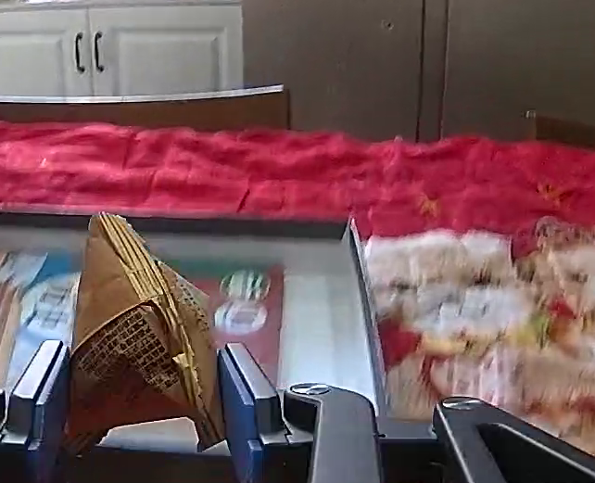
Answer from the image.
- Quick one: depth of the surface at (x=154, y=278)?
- 5.5 in
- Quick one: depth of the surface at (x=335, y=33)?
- 56.7 in
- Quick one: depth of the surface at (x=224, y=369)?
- 5.0 in
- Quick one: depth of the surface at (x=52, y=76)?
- 72.9 in
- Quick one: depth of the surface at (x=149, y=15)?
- 70.2 in
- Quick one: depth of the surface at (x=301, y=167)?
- 24.6 in
